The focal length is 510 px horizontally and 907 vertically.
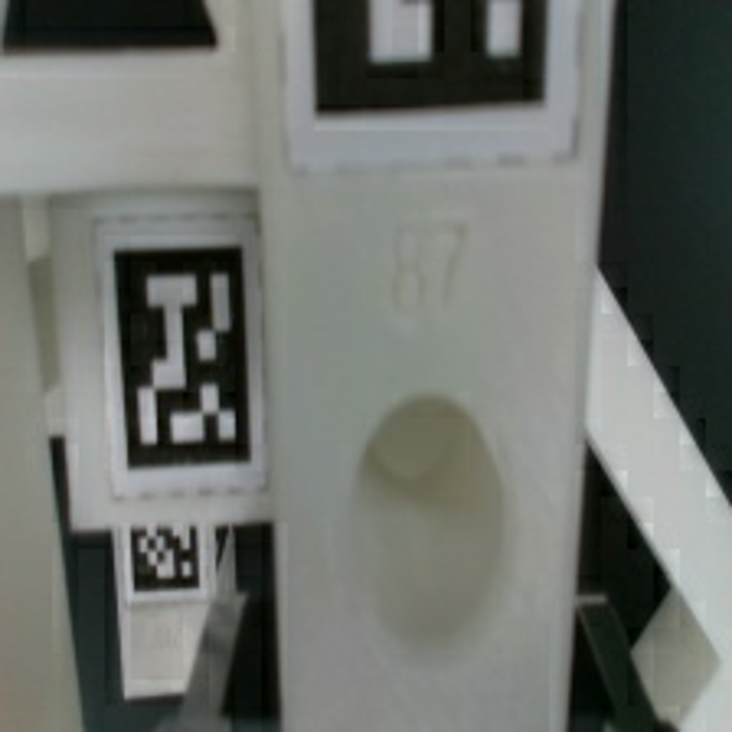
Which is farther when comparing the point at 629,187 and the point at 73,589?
the point at 73,589

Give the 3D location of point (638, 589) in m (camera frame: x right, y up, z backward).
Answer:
(0.103, -0.050, -0.199)

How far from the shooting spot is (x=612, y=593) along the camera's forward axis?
0.20m

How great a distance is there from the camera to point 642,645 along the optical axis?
0.656 ft

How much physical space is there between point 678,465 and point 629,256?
0.143 feet

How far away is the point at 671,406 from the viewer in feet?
0.54

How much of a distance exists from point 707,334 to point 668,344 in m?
0.01

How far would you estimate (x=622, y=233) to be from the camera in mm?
182

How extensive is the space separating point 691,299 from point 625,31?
5.8 cm

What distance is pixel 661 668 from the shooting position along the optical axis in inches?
7.44

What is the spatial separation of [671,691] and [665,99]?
115 mm

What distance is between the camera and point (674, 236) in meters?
0.18

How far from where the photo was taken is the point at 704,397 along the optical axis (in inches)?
7.42

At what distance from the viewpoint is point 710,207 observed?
180 millimetres

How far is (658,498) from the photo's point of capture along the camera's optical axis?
16.6 cm

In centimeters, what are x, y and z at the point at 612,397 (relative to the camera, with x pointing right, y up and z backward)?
(7.5, -0.6, -16.2)

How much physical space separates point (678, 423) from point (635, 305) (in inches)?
1.19

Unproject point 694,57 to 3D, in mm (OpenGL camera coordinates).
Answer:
(109, 57, -174)
